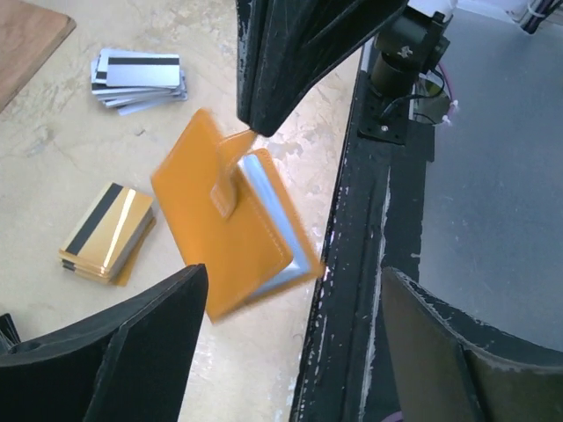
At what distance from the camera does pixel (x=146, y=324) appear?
roughly 9.6 centimetres
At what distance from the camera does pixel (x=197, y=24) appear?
roughly 58.8 centimetres
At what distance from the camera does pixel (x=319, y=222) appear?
roughly 46.0 centimetres
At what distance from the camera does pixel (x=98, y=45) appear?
roughly 54.7 centimetres
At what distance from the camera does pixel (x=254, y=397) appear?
roughly 36.9 centimetres
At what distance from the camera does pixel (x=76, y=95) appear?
roughly 50.5 centimetres
